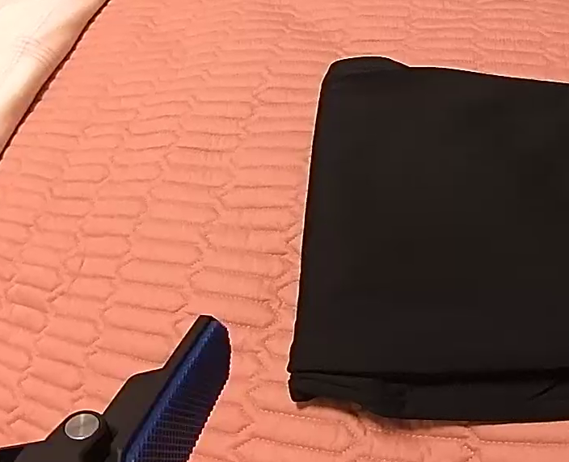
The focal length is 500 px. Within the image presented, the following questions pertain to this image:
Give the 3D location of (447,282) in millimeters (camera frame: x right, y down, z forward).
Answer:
(91, 30, 273)

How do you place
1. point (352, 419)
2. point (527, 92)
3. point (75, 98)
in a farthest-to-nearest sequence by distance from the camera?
1. point (75, 98)
2. point (527, 92)
3. point (352, 419)

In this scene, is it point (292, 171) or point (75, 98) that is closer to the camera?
point (292, 171)

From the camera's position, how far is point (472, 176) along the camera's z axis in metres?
0.305

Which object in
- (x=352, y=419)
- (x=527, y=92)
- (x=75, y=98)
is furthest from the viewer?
(x=75, y=98)

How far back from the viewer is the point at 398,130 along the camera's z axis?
1.112ft

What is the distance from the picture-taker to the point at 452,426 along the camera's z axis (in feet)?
0.838

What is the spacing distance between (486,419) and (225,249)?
20.9 cm

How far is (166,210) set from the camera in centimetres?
39.8

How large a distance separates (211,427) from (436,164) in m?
0.224

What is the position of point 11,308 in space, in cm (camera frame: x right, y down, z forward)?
(-24.2, 6.9, 39.0)

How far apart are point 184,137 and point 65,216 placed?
13.1cm

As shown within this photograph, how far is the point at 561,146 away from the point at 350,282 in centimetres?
16.9

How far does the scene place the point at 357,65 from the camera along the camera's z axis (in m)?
0.389

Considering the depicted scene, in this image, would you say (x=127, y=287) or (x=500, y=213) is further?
(x=127, y=287)

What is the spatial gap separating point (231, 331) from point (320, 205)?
0.333 ft

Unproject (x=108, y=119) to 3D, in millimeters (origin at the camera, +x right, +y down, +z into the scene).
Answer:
(-187, -110, 493)

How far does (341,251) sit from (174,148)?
0.684ft

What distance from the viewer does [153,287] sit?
36.1 centimetres

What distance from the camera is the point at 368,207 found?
0.312 meters

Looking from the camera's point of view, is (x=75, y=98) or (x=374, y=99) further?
(x=75, y=98)

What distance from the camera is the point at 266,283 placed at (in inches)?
13.40

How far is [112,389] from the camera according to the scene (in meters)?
0.329
